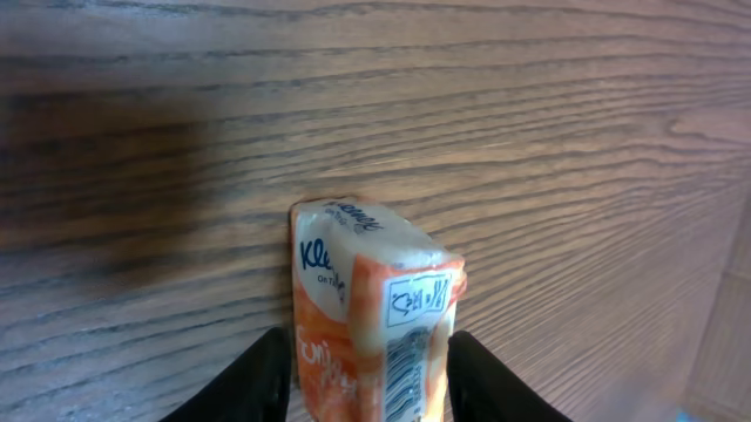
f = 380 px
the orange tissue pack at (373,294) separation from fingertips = 2 cm
